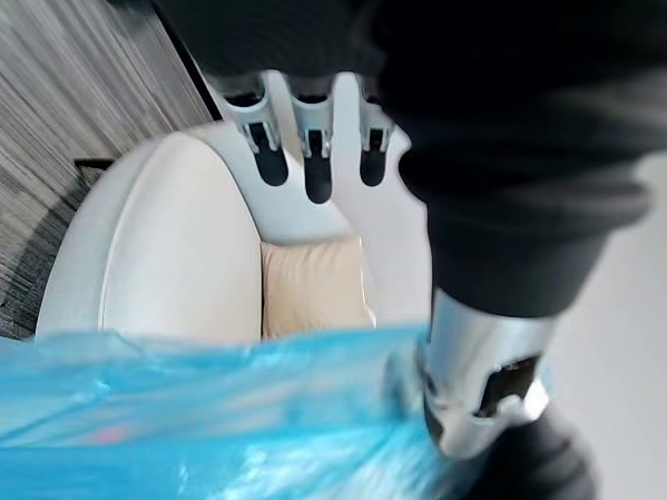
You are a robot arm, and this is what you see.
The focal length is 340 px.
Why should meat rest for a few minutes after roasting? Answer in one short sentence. Resting helps the meat keep its juices when it is cut.
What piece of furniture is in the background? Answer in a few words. A white padded sofa or armchair
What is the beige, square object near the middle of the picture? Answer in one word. Cushion
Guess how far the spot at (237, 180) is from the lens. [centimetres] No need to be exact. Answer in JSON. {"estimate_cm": 95}
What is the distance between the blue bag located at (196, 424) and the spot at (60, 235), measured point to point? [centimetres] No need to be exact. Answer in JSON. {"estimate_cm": 79}
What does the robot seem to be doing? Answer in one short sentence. It seems to be handling a sheet or bag of thin blue plastic.
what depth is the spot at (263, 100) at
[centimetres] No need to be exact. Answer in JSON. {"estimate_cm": 11}
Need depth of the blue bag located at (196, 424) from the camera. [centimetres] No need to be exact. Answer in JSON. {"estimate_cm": 15}
